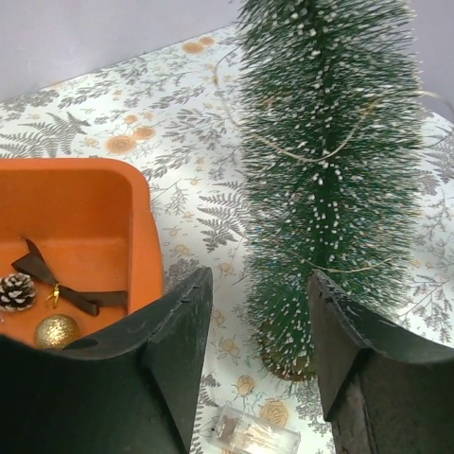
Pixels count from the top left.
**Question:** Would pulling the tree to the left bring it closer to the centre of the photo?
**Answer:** Yes

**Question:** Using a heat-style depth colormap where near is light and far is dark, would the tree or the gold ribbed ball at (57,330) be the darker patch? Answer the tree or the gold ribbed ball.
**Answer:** The gold ribbed ball

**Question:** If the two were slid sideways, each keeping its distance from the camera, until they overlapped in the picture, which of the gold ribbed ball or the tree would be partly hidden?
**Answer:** The gold ribbed ball

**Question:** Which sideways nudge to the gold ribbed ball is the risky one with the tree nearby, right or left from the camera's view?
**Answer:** Right

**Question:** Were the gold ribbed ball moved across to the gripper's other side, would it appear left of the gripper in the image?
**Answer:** No

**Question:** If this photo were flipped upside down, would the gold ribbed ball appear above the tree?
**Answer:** Yes

